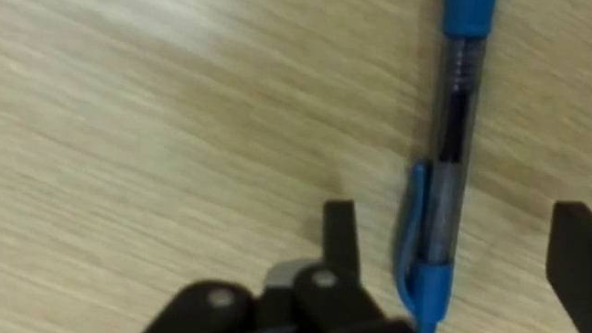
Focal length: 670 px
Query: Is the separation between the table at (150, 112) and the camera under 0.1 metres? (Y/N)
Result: N
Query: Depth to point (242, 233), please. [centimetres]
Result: About 19.4 centimetres.
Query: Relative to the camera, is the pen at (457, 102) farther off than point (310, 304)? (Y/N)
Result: Y
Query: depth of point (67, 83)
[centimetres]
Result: 17.4 centimetres, roughly.
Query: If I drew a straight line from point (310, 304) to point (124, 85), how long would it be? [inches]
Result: Around 3.4 inches.
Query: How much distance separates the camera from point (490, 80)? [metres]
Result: Estimated at 0.182 metres.
